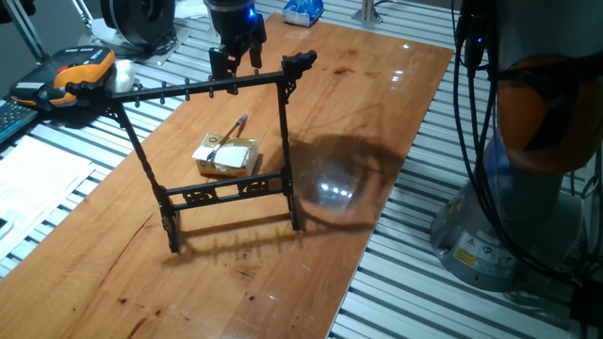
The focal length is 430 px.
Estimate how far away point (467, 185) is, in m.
0.706
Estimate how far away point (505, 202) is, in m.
0.656
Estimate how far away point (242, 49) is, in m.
0.760
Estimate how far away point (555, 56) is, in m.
0.456
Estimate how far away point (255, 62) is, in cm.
85.4
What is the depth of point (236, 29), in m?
0.719
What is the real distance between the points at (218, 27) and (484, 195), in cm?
51.0
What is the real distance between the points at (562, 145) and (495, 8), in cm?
17.1
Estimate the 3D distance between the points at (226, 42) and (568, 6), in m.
0.502
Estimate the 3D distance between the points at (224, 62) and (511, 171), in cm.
47.4
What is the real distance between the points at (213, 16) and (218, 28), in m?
0.021
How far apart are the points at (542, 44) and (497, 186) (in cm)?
26.5
